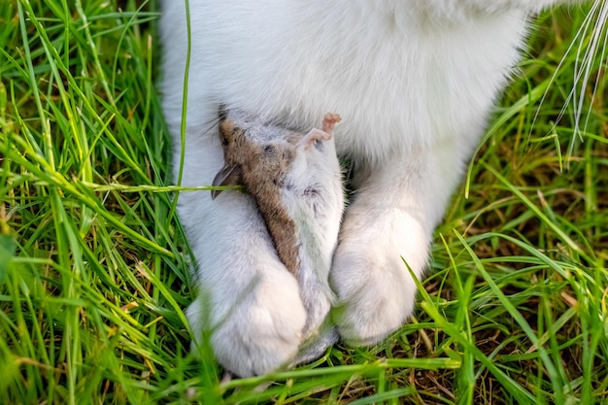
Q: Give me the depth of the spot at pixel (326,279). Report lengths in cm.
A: Roughly 37.4cm
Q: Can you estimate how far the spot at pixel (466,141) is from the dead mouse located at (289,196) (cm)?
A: Roughly 10.2cm
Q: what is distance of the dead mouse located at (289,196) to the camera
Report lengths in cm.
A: Roughly 37.2cm
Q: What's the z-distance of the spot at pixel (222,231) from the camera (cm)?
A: Roughly 38.6cm
